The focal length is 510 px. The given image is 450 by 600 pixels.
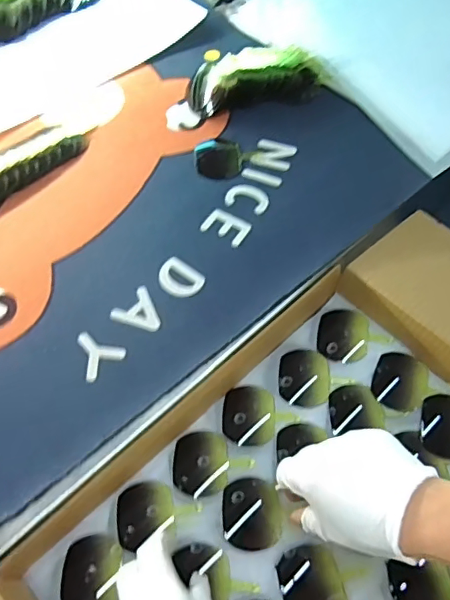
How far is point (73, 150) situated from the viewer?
55.2 centimetres

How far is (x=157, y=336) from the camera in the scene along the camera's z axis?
45.4 cm

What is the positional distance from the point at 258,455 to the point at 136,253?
0.726ft

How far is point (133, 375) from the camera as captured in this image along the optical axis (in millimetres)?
438

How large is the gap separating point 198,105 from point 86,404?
0.367 meters

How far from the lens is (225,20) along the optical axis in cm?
66.6

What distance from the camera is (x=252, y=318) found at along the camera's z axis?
462mm

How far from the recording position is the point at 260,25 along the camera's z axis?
2.183 feet

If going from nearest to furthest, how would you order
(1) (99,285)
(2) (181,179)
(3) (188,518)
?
(3) (188,518) < (1) (99,285) < (2) (181,179)

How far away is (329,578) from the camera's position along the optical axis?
16.45 inches

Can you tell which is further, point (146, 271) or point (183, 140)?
point (183, 140)

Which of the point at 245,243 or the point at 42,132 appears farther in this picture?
the point at 42,132

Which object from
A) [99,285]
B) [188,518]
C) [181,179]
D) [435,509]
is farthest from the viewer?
[181,179]

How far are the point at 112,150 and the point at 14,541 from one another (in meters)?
0.388

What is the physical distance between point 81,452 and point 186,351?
119 millimetres

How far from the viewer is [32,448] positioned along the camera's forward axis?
40.3 centimetres

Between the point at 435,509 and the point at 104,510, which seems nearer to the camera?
the point at 435,509

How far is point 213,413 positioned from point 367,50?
1.551ft

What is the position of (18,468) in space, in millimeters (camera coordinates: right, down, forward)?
(-160, 131, 395)

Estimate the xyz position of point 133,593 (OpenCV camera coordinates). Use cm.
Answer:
(-6.3, 20.3, 35.1)

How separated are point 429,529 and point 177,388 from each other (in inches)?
8.45

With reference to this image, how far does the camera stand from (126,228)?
510mm

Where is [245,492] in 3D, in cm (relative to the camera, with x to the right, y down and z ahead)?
(2.0, 18.4, 48.9)
